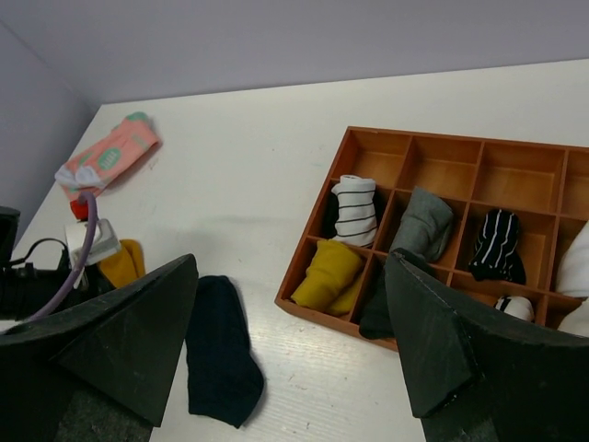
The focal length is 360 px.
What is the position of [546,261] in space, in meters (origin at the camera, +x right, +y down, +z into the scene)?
(0.247, 0.043, 0.362)

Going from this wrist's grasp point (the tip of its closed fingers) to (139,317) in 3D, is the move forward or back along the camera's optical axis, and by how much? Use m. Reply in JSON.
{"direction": "back", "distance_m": 0.051}

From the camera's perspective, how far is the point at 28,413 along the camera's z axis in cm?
6.2

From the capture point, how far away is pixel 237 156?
611 mm

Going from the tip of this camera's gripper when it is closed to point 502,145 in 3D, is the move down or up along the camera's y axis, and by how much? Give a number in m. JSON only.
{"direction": "up", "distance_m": 0.105}

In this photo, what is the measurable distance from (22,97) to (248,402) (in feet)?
2.501

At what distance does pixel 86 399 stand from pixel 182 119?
0.705 m

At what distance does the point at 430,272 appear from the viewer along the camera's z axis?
0.372m

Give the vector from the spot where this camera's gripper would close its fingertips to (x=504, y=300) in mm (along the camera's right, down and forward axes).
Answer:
(208, 63, 209)

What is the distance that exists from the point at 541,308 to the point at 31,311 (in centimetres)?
51.6

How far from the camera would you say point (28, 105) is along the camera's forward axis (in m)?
0.743

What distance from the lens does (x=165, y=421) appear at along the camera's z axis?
43.3 cm

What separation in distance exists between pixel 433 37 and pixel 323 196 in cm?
28.8

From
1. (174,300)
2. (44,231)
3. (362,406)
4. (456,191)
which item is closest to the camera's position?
(174,300)

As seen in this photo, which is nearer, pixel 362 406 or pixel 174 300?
pixel 174 300

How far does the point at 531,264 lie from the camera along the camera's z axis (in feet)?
1.268

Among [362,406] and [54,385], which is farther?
[362,406]

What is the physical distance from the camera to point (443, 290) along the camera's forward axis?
103mm

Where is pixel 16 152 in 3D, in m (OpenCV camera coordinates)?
(-0.581, -0.136, 0.725)

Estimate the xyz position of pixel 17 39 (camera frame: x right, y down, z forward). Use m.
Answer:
(-0.570, -0.360, 0.715)

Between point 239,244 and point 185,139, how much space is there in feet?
0.900

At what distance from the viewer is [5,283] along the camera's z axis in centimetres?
37.3

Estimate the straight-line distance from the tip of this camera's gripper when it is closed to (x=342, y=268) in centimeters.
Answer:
26.6

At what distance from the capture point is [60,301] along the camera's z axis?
38.4 centimetres

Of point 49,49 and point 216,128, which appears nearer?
point 216,128

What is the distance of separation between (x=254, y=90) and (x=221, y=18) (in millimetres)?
142

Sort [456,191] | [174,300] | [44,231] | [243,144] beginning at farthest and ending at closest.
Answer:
[44,231]
[243,144]
[456,191]
[174,300]
